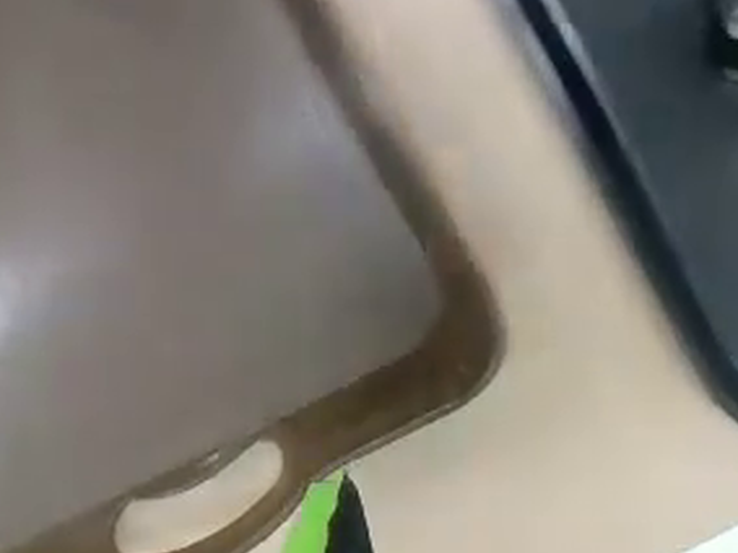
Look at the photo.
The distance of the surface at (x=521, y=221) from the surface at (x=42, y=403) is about 204 mm.
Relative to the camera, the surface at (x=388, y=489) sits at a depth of 363 mm.
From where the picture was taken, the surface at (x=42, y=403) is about 366 mm away.
